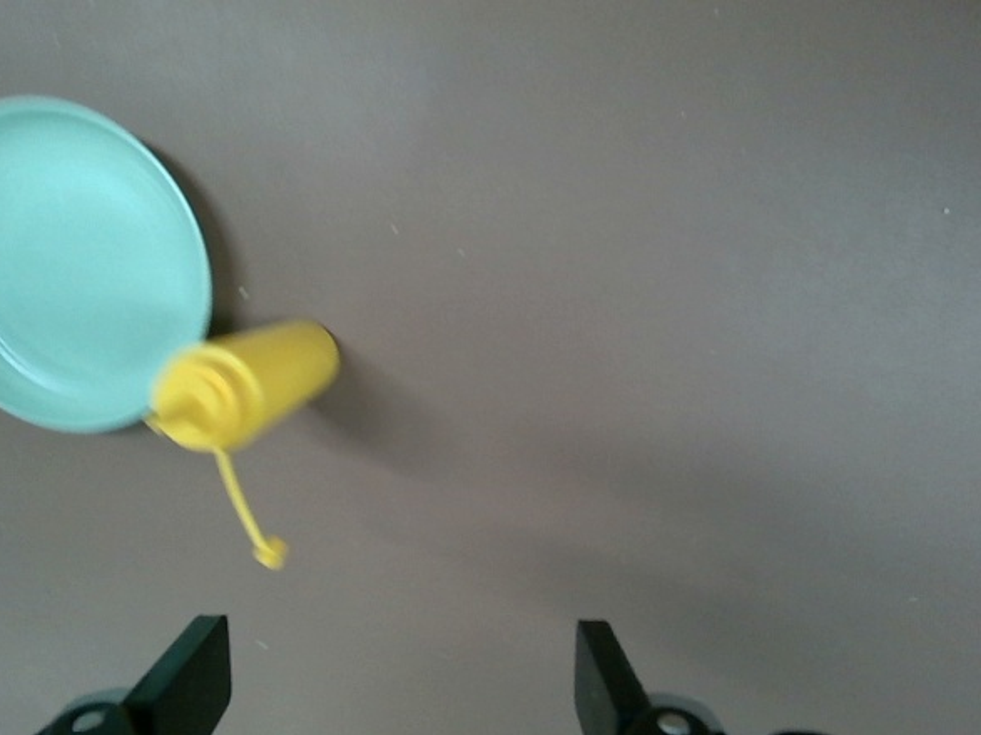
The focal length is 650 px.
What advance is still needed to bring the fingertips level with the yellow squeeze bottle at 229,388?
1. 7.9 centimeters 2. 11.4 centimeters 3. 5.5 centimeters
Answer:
2
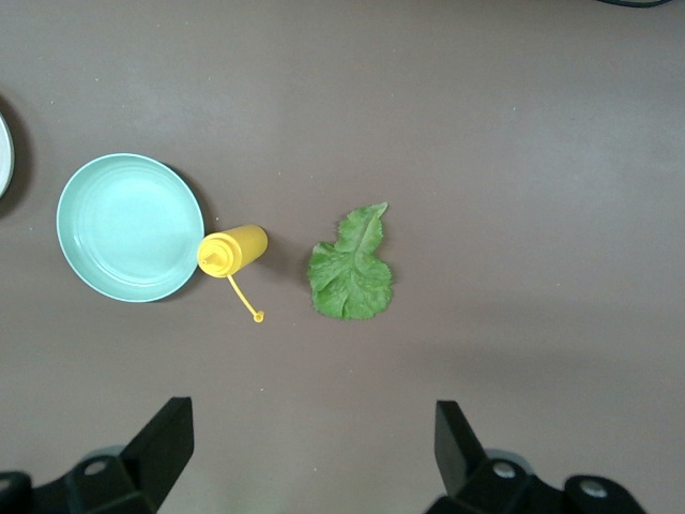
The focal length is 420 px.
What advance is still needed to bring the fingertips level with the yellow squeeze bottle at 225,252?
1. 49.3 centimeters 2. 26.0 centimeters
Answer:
2
